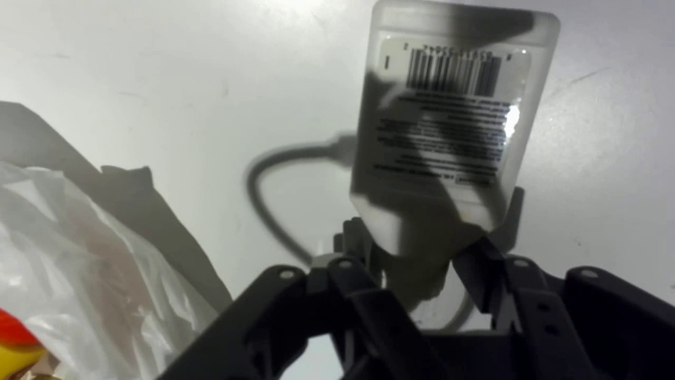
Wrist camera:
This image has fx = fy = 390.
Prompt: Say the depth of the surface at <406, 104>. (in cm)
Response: ~11.8 centimetres

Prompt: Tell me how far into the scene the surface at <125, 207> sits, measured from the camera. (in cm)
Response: ~19.3 centimetres

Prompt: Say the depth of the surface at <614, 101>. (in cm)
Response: ~14.8 centimetres

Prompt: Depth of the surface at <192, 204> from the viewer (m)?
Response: ~0.188 metres

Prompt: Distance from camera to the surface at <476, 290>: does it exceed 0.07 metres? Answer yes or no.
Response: Yes

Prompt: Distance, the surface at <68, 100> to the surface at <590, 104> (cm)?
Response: ~22.3 centimetres

